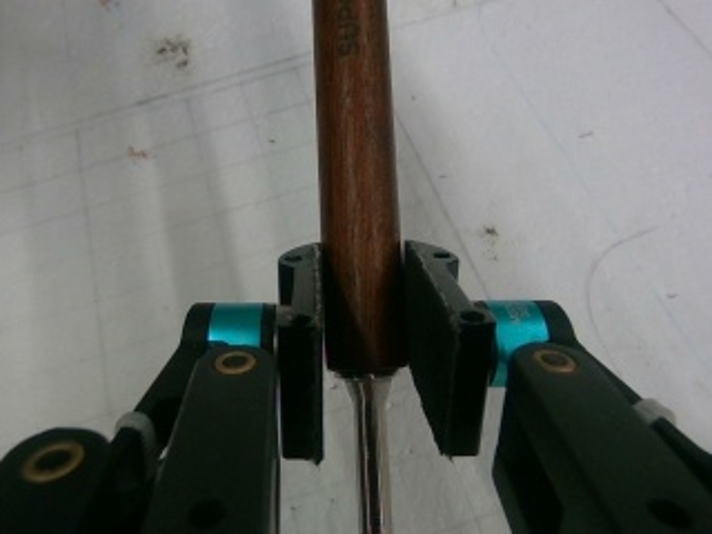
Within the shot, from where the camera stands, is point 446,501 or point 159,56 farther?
point 159,56

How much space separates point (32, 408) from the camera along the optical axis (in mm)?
145

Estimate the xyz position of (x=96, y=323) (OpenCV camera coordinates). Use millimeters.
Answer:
(-88, 19, 157)

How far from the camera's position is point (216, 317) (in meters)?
0.076

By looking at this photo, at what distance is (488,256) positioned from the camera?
16.7 centimetres

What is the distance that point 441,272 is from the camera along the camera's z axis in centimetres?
8.7

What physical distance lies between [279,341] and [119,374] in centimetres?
10.3

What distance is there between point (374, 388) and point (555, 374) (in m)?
0.038

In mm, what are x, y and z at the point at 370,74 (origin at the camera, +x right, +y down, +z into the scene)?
(3, -36, 92)

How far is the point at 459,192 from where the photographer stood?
6.98 inches

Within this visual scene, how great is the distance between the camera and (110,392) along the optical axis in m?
0.147

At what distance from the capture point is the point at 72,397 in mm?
147

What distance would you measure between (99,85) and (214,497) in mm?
211

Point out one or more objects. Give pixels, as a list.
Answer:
- thin metal shank (370,443)

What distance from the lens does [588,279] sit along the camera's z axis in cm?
16.3

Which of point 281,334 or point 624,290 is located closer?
point 281,334

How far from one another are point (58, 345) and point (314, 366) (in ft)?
0.402
